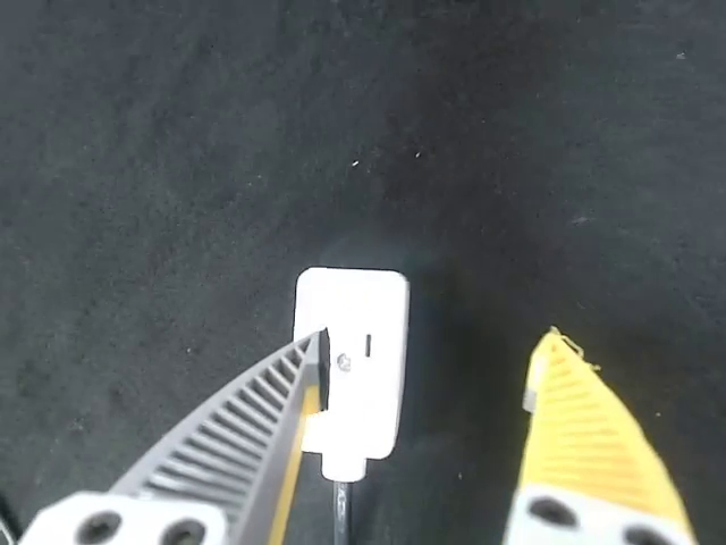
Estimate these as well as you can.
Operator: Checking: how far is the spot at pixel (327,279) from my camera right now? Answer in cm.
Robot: 12.7cm
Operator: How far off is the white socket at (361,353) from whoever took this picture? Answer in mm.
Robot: 123mm
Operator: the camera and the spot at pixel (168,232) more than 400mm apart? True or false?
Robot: False
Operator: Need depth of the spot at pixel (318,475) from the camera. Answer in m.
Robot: 0.155m
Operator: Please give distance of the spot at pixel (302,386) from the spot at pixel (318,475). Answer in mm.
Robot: 61mm
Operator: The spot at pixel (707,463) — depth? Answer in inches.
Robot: 5.5in
